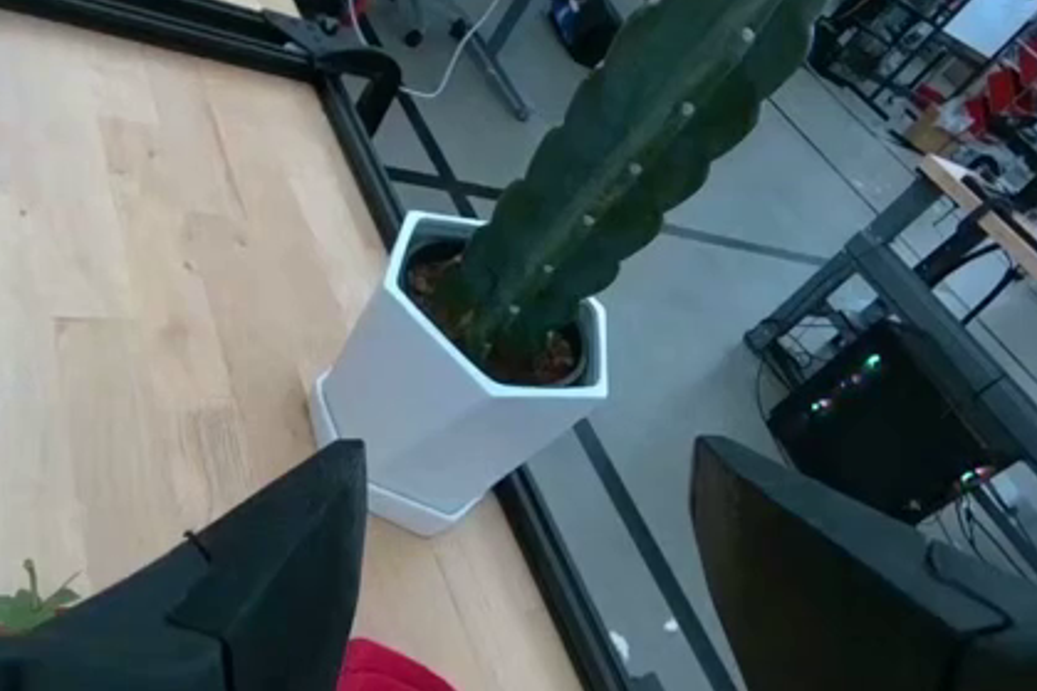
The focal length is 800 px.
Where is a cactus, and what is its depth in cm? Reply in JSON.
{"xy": [711, 43], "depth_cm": 31.4}
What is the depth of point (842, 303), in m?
2.85
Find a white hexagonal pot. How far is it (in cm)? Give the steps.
Position in the image: (454, 427)
Endpoints: (359, 321), (543, 447)
Apparent span = √((543 − 359)² + (447 − 321)²) = 223 px
True span ≈ 11.6 cm
Distance from the camera = focal length × true span / apparent span = 800 × 11.6 / 223 = 41.6 cm
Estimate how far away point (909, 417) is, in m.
2.19
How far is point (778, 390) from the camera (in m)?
2.77
